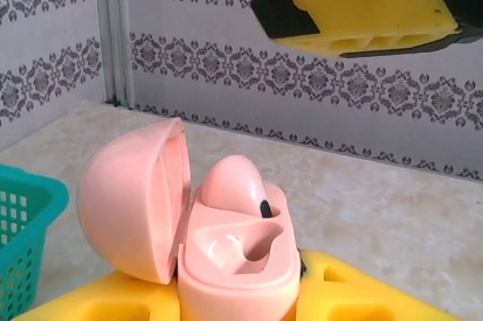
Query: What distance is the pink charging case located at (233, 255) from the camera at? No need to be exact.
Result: 8 centimetres
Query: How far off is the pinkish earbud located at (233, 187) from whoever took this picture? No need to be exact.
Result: 9 centimetres
